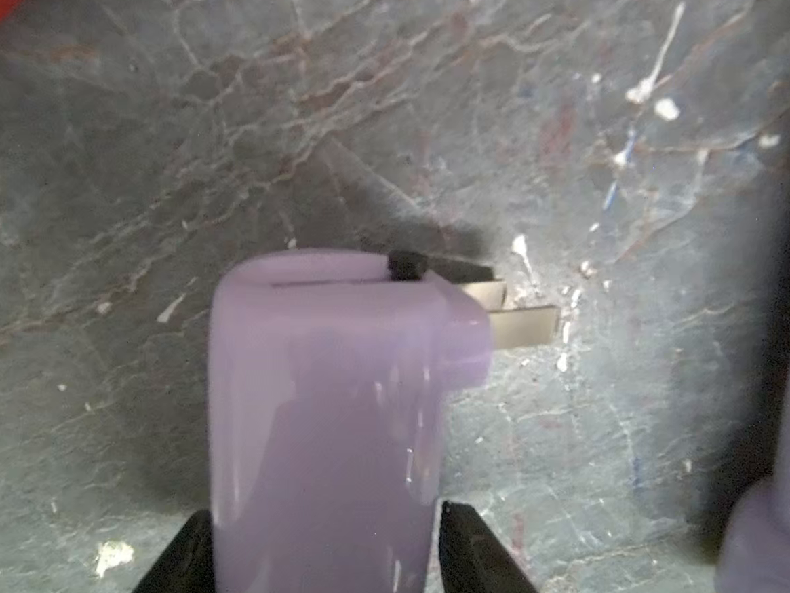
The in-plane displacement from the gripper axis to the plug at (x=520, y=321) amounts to 36 millimetres to the right and 42 millimetres up.
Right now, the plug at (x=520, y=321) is 57 millimetres from the gripper tips.
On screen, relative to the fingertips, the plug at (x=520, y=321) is higher.
